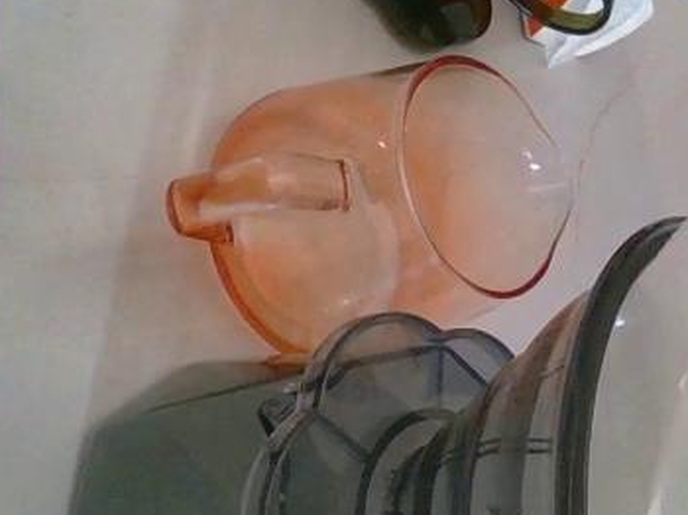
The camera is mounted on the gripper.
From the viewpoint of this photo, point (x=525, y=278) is 234 mm away.
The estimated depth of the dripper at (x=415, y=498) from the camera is 151 mm.
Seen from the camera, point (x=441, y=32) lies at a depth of 355 mm.
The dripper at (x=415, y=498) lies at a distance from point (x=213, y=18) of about 199 mm.
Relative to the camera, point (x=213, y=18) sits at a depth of 288 mm.
